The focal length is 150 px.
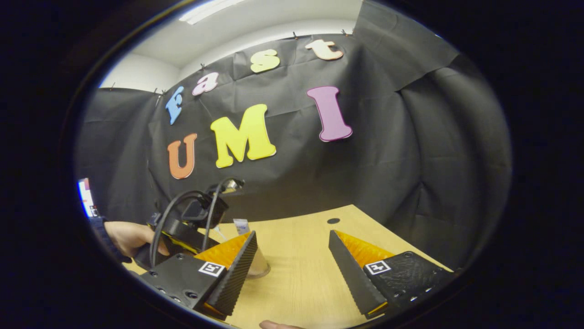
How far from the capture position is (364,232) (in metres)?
0.421

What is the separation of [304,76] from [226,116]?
521 mm

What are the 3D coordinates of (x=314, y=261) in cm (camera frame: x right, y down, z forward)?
(5.8, 29.6, 33.2)

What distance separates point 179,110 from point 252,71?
0.660 metres

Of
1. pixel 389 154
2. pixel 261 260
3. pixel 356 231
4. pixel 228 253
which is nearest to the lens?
pixel 228 253

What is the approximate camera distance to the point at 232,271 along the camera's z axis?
0.067 m

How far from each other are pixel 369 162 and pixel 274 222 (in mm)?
571

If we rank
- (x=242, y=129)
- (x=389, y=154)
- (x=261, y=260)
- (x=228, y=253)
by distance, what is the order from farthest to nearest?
(x=242, y=129), (x=389, y=154), (x=261, y=260), (x=228, y=253)

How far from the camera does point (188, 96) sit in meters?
0.791

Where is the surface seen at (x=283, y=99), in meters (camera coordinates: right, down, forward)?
(-0.055, -0.405, 0.684)

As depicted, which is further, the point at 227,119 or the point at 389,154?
the point at 227,119

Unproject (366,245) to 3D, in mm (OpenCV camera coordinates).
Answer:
(62, 74, 97)

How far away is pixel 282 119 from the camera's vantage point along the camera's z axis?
0.679 meters

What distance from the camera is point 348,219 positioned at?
0.559 m

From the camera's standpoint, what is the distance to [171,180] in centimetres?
77.6

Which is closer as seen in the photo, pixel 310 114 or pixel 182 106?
pixel 310 114

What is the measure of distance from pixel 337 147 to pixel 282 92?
0.445 metres

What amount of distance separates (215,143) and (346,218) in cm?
82.2

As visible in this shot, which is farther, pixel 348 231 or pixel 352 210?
pixel 352 210

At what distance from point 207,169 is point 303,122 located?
0.618 metres

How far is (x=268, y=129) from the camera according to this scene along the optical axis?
0.695 metres

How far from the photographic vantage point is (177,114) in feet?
2.625

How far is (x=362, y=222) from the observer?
0.496 m
